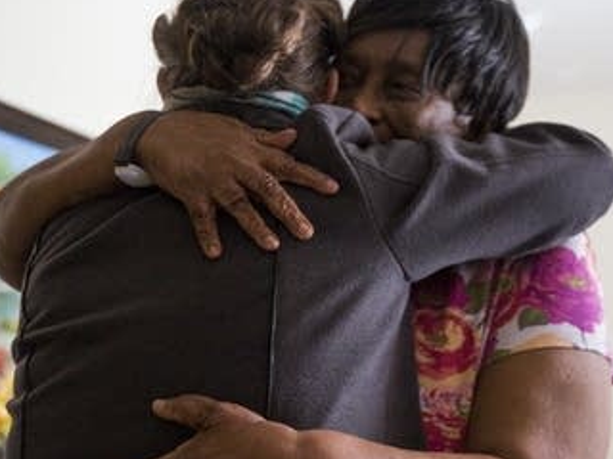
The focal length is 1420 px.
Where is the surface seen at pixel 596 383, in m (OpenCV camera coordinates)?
(0.24, 0.13, 1.16)

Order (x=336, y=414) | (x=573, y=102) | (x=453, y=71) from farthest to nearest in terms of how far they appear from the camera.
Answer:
1. (x=573, y=102)
2. (x=453, y=71)
3. (x=336, y=414)

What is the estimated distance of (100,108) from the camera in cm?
398

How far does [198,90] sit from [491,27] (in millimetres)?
378

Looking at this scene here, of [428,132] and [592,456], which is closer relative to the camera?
[592,456]

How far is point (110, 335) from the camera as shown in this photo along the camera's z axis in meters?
1.12

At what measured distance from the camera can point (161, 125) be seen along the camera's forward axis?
4.01ft

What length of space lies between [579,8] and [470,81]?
3.75 meters

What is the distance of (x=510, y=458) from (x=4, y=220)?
55 centimetres

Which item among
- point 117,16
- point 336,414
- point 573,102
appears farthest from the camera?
point 573,102

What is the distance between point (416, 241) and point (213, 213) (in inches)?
6.4

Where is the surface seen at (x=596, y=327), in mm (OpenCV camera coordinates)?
(248, 84, 1198)

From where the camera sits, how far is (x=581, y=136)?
1243 mm

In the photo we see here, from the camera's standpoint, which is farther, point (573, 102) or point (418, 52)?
point (573, 102)

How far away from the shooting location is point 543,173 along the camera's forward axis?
3.86 feet

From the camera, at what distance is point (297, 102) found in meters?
1.24

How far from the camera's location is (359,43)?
1465 millimetres

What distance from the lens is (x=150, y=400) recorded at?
3.59 ft

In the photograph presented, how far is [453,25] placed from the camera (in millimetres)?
1454

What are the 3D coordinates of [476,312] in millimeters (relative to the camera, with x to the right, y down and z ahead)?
(147, 73, 1228)

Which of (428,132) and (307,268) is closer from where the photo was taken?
(307,268)

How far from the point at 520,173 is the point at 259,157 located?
21 centimetres

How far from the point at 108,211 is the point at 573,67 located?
488 centimetres
